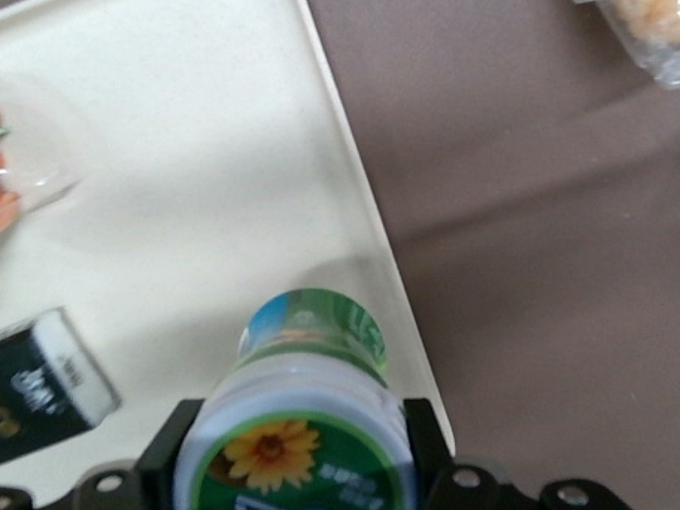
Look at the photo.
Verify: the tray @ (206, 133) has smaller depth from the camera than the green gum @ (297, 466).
No.
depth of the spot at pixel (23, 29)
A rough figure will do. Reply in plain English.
Depth: 225mm.
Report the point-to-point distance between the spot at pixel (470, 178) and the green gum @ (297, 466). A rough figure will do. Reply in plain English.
approx 155mm
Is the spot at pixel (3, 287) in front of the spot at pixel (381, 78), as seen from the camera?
No.
